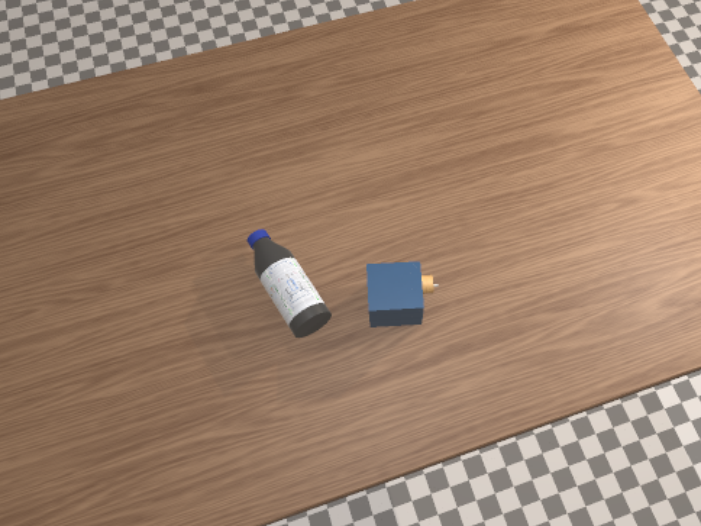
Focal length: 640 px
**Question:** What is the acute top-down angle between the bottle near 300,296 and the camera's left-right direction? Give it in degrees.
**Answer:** About 58°.

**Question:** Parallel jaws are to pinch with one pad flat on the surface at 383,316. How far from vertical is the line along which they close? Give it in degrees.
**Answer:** About 89°.

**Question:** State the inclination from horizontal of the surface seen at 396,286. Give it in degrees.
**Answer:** About 0°.

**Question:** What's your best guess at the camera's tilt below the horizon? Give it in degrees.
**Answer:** About 65°.

